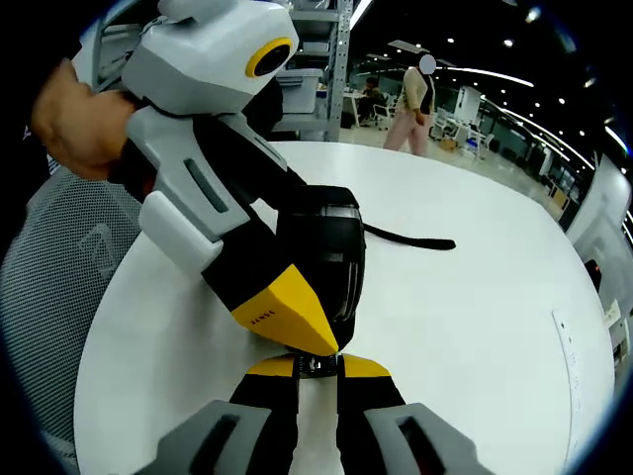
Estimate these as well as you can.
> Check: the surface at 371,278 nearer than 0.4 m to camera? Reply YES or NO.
YES.
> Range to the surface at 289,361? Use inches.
That's 3.6 in.
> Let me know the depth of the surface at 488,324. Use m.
Somewhere near 0.149 m.
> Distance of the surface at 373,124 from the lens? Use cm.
Approximately 351.8 cm.
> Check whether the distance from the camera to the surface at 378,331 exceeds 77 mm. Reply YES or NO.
YES.
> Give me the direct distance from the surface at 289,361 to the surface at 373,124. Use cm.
It comes to 443.0 cm.
